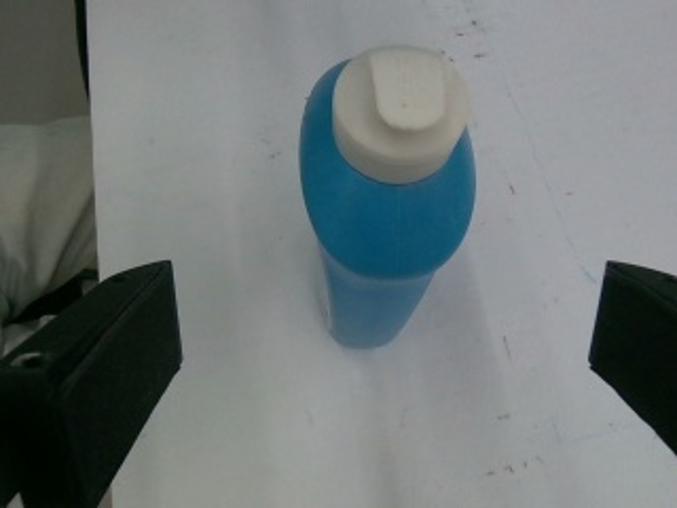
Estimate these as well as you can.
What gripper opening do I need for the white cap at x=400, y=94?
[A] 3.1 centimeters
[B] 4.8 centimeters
[A] 3.1 centimeters

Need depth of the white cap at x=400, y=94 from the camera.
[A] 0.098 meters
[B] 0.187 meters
[A] 0.098 meters

